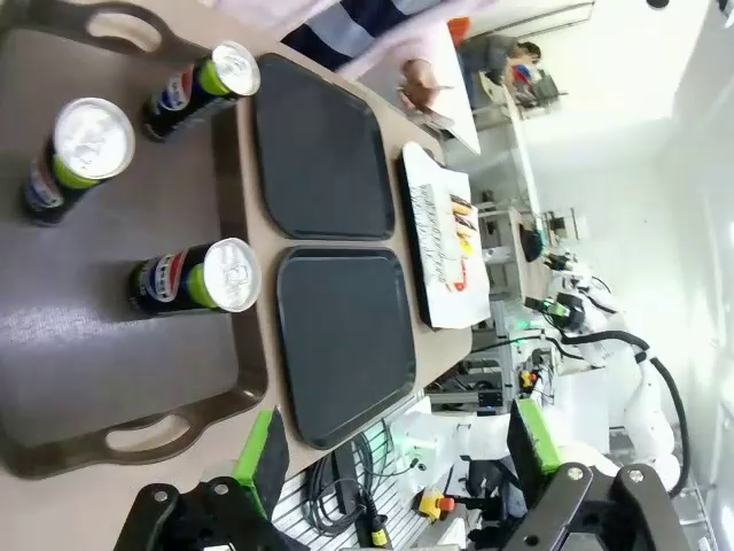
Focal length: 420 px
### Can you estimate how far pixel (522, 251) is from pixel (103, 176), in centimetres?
About 229 cm.

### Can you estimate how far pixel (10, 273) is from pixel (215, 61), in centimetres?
About 23 cm.

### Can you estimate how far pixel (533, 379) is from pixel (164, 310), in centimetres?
About 257 cm.

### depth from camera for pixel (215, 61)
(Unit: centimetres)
About 28 cm.

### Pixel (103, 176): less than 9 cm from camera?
Nope.

